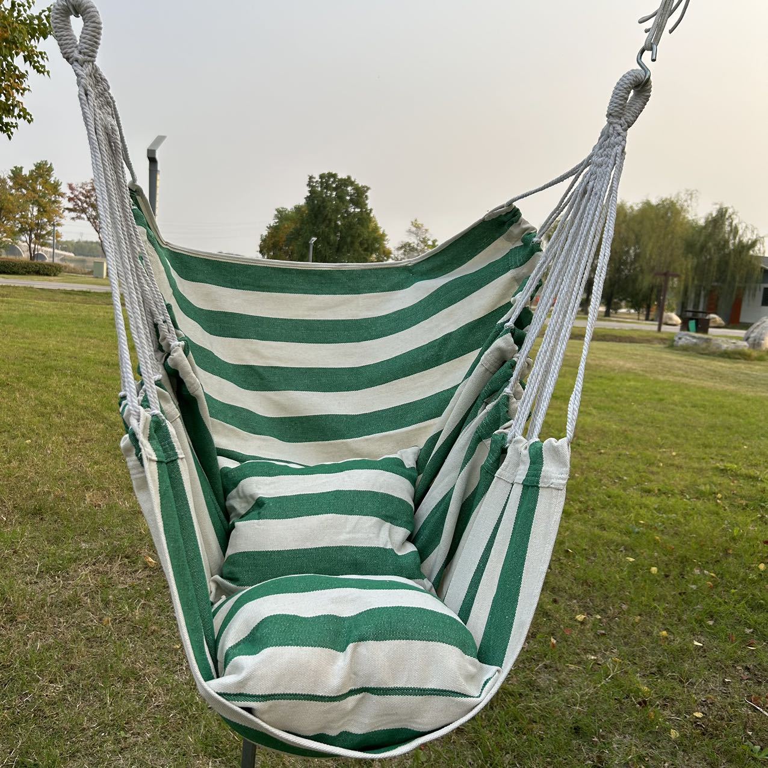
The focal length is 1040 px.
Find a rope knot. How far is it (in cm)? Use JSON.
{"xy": [628, 100], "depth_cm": 152.9}
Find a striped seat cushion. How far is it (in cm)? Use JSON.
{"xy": [346, 659], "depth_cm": 135.6}
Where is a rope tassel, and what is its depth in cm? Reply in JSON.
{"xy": [572, 256], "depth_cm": 160.1}
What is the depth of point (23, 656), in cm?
201.5
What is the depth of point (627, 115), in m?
1.539
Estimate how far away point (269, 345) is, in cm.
199.6
